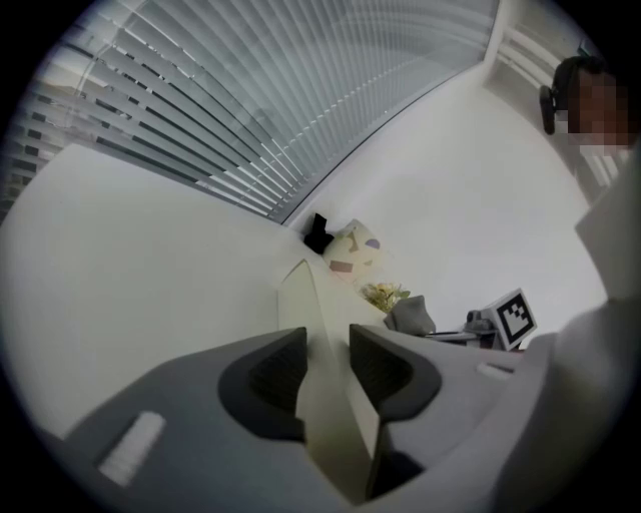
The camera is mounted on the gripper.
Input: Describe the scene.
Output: A fisheye view shows a gripper with dark jaws around a pale cream object, in front of white surfaces and a window with slatted blinds. Beyond it are a patterned cream item, a small yellowish plant or flowers, a grey object and a black-and-white square marker. A person with a blurred face is partly visible at the upper right.
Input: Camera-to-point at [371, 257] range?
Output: Roughly 19.8 inches.
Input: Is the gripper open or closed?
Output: The gripper is partly open, with its jaws apart around a pale object.
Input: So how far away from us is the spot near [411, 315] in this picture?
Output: Maybe 8.3 inches.
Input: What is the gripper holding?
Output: A pale cream, flat-sided object that looks like a board or box is between the gripper's jaws.
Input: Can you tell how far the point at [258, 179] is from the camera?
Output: The camera is 13.0 inches from the point at [258, 179].
